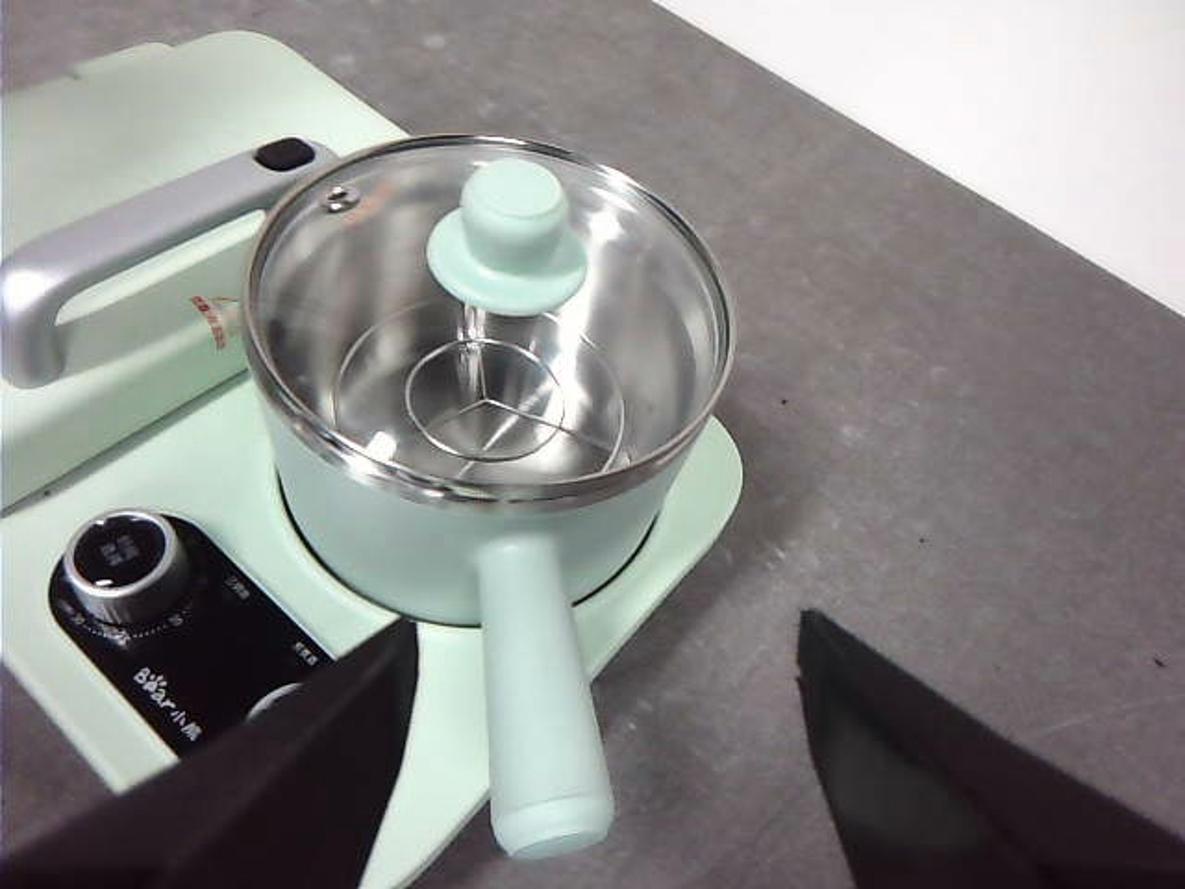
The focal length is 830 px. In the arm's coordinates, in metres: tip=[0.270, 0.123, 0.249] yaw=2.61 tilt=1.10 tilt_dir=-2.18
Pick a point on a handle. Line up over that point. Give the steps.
Handle: at (548, 776)
Where the gripper would land: (535, 856)
Error right in the image ≈ 0.002 m
Error up in the image ≈ 0.016 m
Image right, in the arm's axes = (cos(yaw), sin(yaw)) = (cos(2.61), sin(2.61)) = (-0.862, 0.507)
Image up, in the arm's axes = (-sin(yaw), cos(yaw)) = (-0.507, -0.862)
Move = error right × image right + error up × image up = 0.002 × (-0.862, 0.507) + 0.016 × (-0.507, -0.862) = (-0.010, -0.013) m
Goal = tip + move = (0.270, 0.123) + (-0.010, -0.013) = (0.260, 0.110) m
Distance to move = √((-0.010)² + (-0.013)²) = 0.016 m
Lined up already (within 0.02 m)? 0.016 < 0.02, so yes
